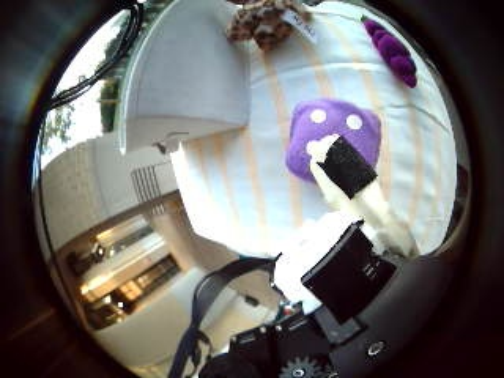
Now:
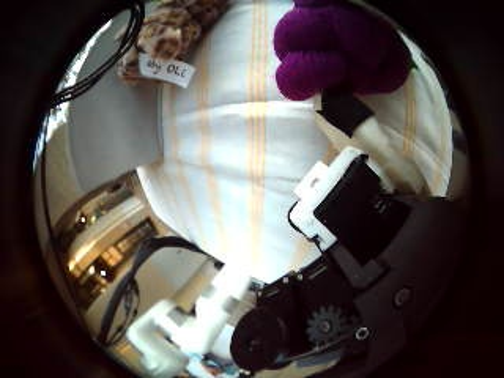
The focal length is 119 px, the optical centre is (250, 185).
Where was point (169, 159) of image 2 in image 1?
[259, 124]
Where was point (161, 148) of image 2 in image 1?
[247, 114]
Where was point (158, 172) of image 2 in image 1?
[227, 156]
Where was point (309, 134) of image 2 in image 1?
[388, 80]
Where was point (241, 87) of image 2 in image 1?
[344, 55]
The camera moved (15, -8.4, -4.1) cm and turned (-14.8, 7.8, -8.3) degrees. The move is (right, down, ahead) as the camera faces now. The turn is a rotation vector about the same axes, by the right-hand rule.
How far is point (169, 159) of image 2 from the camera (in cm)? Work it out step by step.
Match in image 1: (259, 124)
Lens distortion: too large to triangulate
Depth ≈ 18.1 cm
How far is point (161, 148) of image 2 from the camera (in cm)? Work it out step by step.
Match in image 1: (247, 114)
Lens distortion: too large to triangulate
Depth ≈ 17.3 cm
